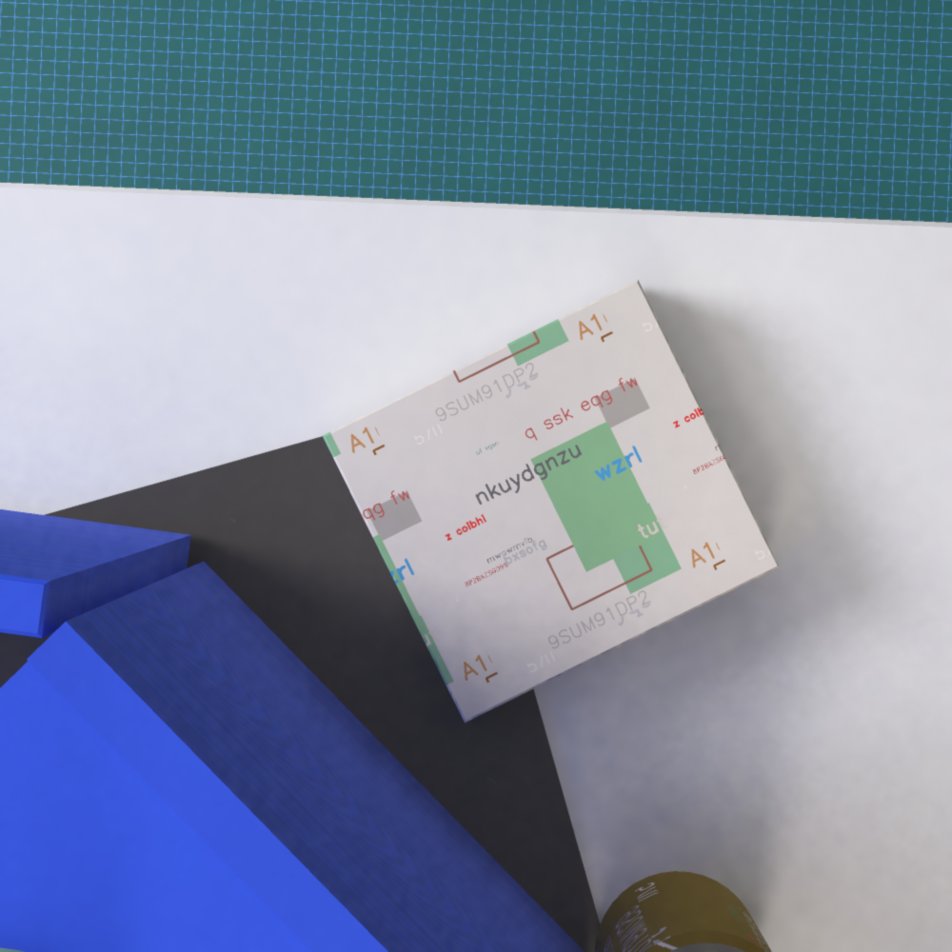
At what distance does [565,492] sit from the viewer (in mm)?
778

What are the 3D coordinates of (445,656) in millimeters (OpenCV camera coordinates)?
(-11, 64, 779)

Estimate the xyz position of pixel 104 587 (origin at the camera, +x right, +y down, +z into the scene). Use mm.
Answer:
(-105, 32, 622)

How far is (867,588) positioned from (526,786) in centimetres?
14.5

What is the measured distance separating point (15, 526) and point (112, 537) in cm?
3.3

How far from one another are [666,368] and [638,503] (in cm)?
4.8

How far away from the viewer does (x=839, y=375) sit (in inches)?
31.88

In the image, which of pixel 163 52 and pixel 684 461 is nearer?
pixel 684 461

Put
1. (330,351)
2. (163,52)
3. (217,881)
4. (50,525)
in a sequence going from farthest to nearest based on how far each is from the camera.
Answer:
(163,52)
(330,351)
(50,525)
(217,881)

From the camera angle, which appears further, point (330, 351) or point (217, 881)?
point (330, 351)

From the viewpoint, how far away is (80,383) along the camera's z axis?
0.81 m

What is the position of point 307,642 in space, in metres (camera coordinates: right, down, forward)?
(-0.062, 0.061, 0.809)

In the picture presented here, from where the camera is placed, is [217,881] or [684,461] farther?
[684,461]

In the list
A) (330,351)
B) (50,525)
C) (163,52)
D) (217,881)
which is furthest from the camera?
(163,52)

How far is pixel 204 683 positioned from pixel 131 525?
0.655ft

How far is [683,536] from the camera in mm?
778

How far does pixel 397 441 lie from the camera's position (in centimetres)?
77.8

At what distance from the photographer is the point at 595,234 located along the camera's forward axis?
809mm

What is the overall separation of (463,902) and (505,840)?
5.15 inches

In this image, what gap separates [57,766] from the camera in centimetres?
53.7

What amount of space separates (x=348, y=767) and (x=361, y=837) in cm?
7.9

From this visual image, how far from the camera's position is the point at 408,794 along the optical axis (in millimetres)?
765

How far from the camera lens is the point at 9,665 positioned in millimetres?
809
